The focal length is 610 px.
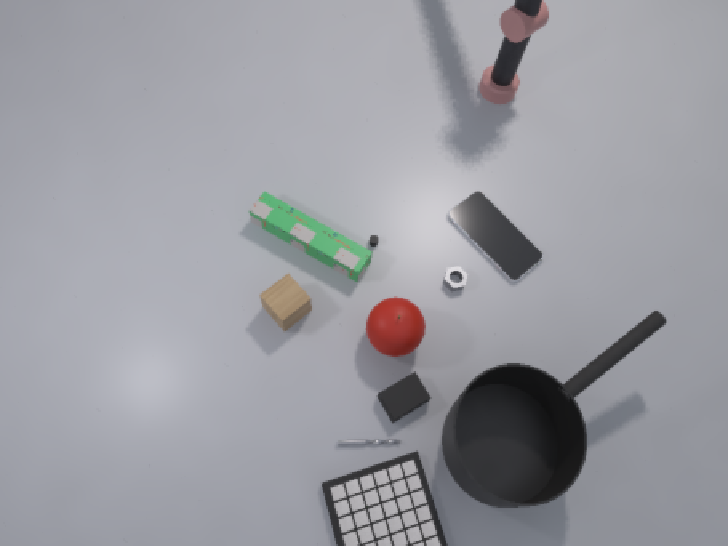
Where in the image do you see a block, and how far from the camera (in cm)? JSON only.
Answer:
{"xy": [404, 397], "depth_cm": 82.3}

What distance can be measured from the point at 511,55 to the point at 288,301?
538 millimetres

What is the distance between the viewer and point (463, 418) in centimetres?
83.5

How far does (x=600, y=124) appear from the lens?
105.8cm

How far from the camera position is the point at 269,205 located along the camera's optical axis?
0.909m

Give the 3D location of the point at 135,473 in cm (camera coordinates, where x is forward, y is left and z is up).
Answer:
(79.3, 28.2, -24.8)

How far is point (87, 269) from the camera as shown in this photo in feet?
2.936

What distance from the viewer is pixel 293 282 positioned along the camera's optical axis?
85.1 cm

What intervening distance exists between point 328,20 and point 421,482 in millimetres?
818

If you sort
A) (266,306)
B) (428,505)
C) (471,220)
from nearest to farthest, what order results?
(428,505)
(266,306)
(471,220)

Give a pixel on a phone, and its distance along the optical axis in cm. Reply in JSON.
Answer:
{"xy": [495, 236], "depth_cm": 94.5}

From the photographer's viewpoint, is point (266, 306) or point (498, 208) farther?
point (498, 208)

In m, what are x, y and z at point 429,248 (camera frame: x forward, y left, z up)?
(0.938, -0.104, 0.038)

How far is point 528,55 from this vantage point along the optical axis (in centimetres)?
111.2

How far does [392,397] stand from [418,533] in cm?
16.9

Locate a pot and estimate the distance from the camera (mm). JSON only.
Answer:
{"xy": [525, 428], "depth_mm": 833}

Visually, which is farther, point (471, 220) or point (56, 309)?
point (471, 220)

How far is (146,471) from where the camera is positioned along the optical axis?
0.794 meters

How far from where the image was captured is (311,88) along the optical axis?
1.047m

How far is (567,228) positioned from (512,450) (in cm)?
37.1

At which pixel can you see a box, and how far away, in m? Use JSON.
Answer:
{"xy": [311, 236], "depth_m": 0.893}
